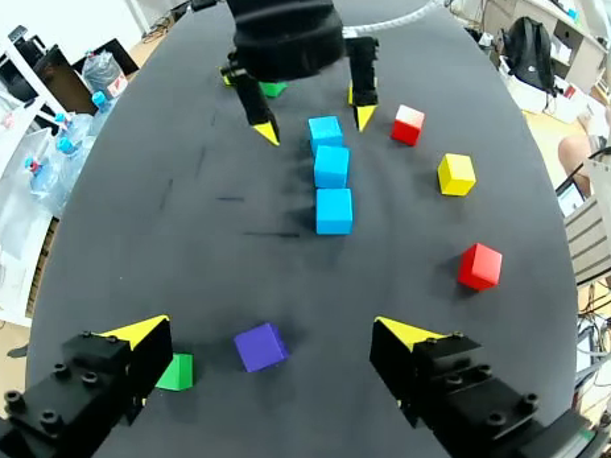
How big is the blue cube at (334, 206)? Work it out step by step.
True span ≈ 3.8 cm
Opposite edges: (334, 189), (334, 234)
Span in pixels = 234 - 189 = 45 px
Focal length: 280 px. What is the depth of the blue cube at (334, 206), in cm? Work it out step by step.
Depth = focal length · true span / span in pixels = 280 · 3.8 / 45 = 23.6 cm
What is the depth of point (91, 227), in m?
0.302
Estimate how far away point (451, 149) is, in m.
0.266
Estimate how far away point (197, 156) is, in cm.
31.7
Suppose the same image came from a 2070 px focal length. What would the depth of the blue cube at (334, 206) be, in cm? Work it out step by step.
Depth = focal length · true span / span in pixels = 2070 · 3.8 / 45 = 174.8 cm
